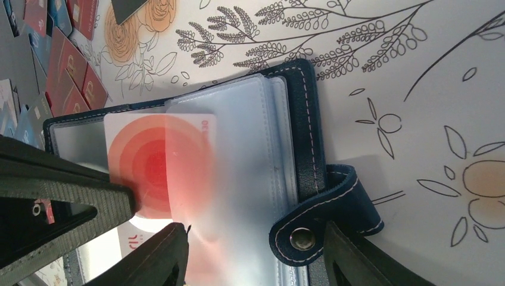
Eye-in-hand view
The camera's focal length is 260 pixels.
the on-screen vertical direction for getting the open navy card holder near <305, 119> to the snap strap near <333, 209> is down
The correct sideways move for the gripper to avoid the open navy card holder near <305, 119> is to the left.
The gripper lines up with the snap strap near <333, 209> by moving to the right.
